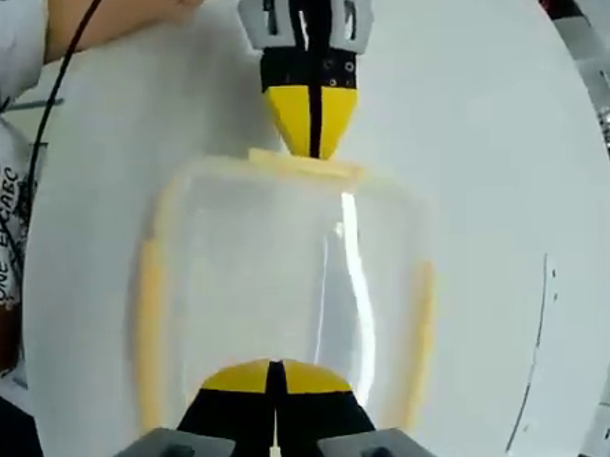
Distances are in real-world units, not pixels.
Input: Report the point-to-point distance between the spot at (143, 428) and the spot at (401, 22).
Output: Somewhere around 0.494 m.
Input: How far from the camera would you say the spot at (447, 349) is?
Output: Somewhere near 0.230 m.
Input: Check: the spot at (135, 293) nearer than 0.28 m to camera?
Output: Yep
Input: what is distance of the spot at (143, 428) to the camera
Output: 0.157 m from the camera.
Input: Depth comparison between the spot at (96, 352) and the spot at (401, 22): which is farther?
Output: My answer is the spot at (401, 22).
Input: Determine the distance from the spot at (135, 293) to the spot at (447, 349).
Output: I'd say 0.266 m.
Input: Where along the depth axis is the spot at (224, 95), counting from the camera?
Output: Looks like 0.210 m.
